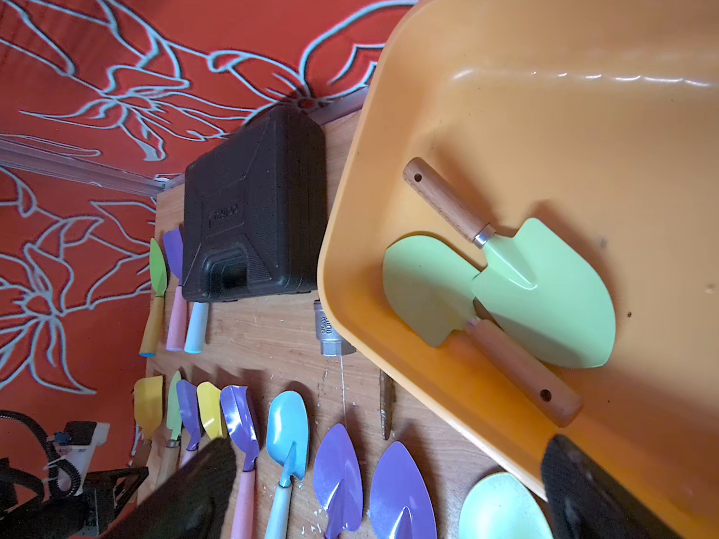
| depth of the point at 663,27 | 16.5 cm |
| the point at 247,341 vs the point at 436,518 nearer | The point at 436,518 |
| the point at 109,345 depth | 70.7 cm |
